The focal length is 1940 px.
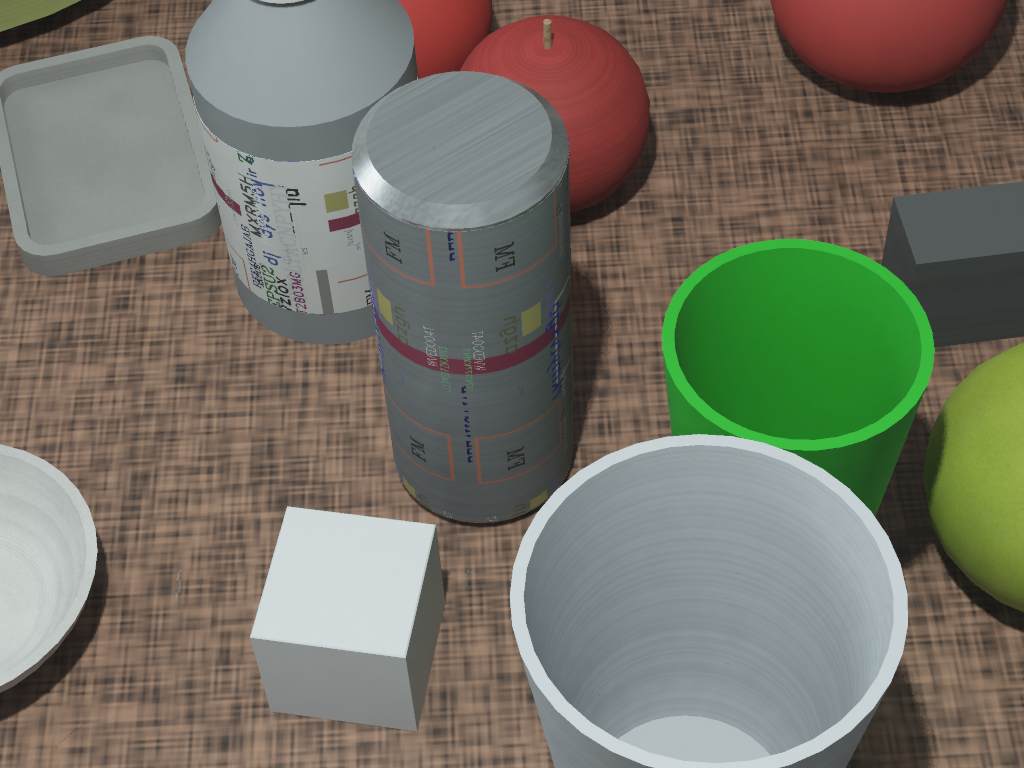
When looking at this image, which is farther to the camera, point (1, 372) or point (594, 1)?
point (594, 1)

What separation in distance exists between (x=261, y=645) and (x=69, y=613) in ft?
0.190

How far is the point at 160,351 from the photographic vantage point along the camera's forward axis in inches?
23.75

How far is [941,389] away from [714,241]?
0.089m

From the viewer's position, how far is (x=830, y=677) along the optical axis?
46.1 cm

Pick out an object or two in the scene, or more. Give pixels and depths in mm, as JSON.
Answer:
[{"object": "can", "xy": [471, 289], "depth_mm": 473}]

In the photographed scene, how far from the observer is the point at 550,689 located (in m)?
0.403

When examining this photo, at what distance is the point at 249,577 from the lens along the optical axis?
1.811ft

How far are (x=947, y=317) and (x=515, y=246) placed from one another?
175 millimetres

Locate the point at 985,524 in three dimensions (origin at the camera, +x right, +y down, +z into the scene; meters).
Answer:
(0.121, 0.036, 0.497)

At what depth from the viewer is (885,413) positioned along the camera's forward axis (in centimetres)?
49.5

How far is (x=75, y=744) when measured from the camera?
52.2cm

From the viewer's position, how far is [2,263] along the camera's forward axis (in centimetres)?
62.8

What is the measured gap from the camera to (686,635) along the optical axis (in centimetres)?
49.1

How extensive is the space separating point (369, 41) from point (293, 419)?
121 millimetres

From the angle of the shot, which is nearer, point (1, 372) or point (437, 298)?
point (437, 298)

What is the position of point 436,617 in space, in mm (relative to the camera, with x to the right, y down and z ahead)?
(-21, 64, 531)

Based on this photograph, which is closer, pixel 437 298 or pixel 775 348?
pixel 437 298
